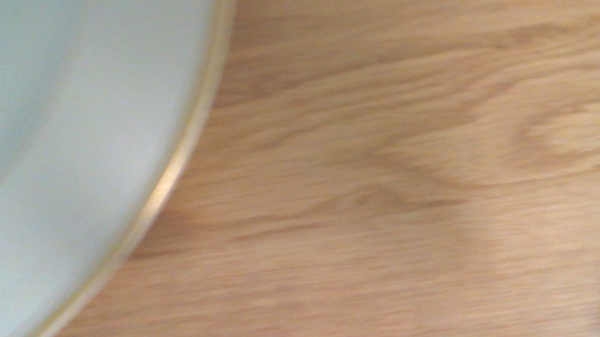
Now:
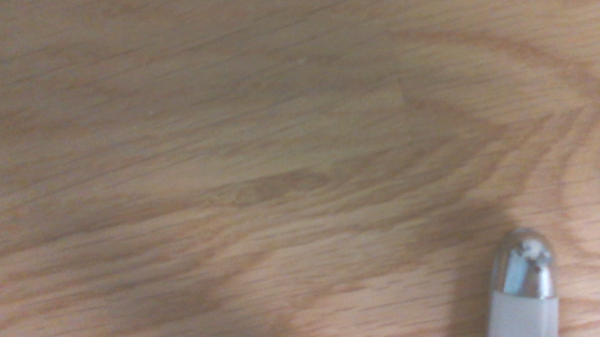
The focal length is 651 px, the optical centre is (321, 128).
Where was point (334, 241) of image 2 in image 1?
[569, 77]
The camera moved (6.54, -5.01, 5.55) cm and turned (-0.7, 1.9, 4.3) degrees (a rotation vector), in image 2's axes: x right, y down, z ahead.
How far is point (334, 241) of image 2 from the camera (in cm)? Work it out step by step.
Same point in image 1: (569, 77)
Lens distortion: small
With the camera's turn undone = (569, 77) rotated by (0.7, -1.9, -4.3) degrees = (540, 52)
Shift in x = 540 - 334 = 206 px
Pixels from centre = 540 - 321 = 219 px
Depth = (focal length · move right - pixels from centre · move ahead) / shift = (651 · 6.54 - 219 · 5.55) / 206 = (4257.54 - 1215.45) / 206 = 3042.09 / 206 = 14.8 cm
